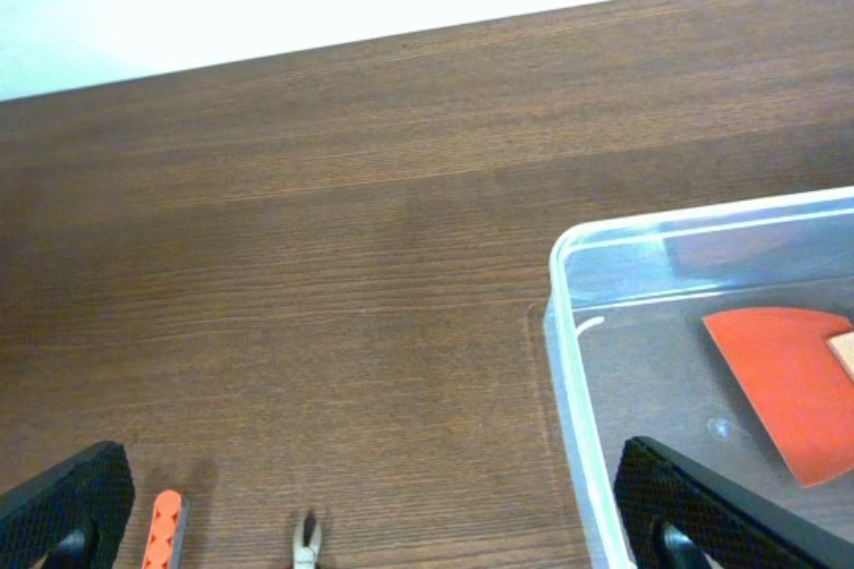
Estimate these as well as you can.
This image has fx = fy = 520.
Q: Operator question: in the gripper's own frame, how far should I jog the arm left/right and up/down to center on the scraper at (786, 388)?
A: Right 9.1 in, down 4.2 in
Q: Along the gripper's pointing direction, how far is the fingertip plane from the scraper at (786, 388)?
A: Roughly 6.4 in
